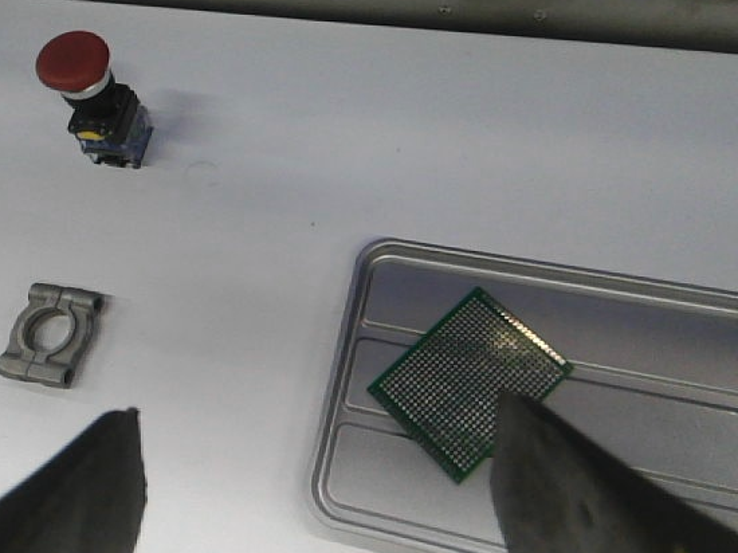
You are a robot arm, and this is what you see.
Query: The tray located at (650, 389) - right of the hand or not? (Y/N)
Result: Y.
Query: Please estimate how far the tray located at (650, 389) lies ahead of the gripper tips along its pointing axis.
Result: Approximately 6.8 inches.
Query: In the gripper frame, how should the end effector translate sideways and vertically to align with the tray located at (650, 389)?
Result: 6.1 inches to the right, 3.5 inches down.
